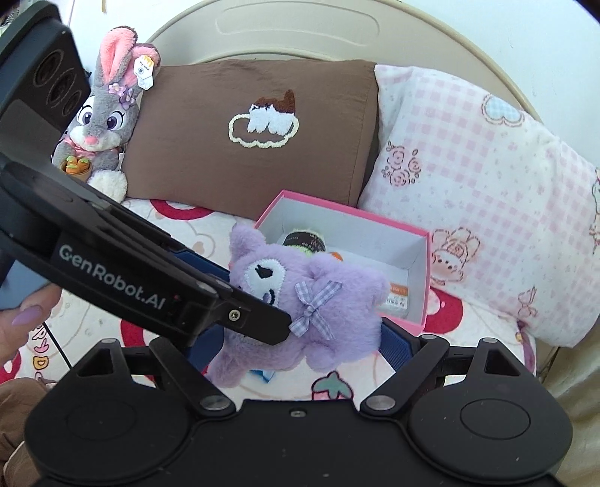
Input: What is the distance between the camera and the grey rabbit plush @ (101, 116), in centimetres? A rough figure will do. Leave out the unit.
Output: 49
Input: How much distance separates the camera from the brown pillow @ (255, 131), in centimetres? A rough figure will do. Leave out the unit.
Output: 49
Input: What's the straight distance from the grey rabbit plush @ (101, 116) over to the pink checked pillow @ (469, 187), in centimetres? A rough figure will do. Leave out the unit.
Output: 80
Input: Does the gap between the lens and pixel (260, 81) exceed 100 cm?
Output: No.
